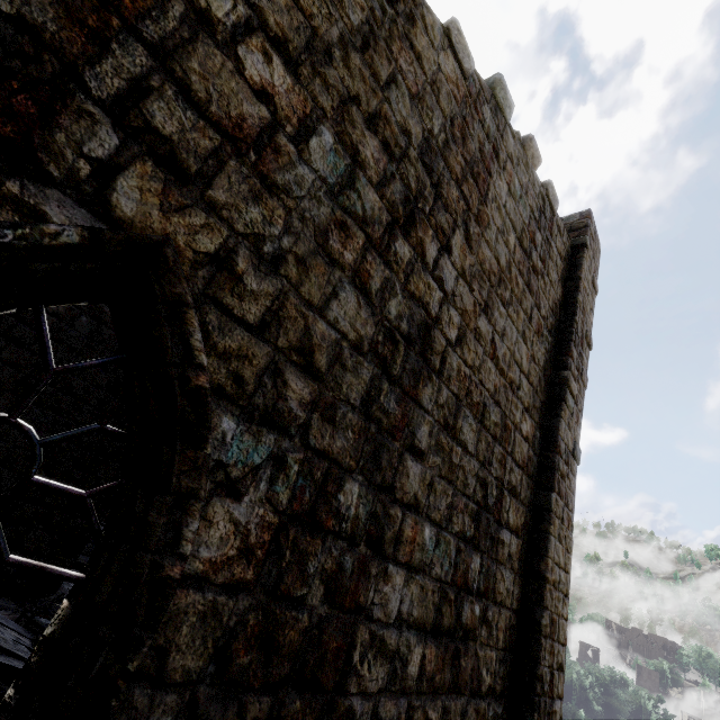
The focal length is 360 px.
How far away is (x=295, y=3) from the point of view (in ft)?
9.04

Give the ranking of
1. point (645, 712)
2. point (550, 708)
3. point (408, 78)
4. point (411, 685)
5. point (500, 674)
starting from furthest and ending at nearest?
1. point (645, 712)
2. point (550, 708)
3. point (500, 674)
4. point (408, 78)
5. point (411, 685)

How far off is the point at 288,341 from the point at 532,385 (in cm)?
508

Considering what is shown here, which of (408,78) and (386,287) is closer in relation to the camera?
(386,287)

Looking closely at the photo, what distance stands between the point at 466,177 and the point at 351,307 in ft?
9.88

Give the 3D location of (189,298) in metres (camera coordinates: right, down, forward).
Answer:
(-0.99, -0.35, 2.08)

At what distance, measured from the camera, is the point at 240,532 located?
7.34 ft

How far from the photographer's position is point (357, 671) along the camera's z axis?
2838mm

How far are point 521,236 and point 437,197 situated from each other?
2.69m

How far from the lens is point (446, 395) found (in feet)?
13.5

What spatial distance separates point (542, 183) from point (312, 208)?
261 inches

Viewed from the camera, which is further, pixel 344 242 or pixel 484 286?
pixel 484 286

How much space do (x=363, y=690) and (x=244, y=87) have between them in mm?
4557

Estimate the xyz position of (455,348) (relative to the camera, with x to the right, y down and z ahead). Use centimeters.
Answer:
(115, -14, 436)

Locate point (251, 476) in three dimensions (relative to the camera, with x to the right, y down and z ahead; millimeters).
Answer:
(-701, 752, 2326)

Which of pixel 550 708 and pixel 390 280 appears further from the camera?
pixel 550 708

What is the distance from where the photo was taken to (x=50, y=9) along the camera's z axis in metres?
1.67

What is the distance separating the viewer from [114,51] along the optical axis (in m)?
1.86

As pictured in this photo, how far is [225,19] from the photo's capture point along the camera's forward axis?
2322 mm

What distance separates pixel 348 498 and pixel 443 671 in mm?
2415

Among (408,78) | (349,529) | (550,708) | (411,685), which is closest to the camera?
(349,529)

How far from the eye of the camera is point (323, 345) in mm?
2838

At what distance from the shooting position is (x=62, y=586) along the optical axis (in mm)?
9109
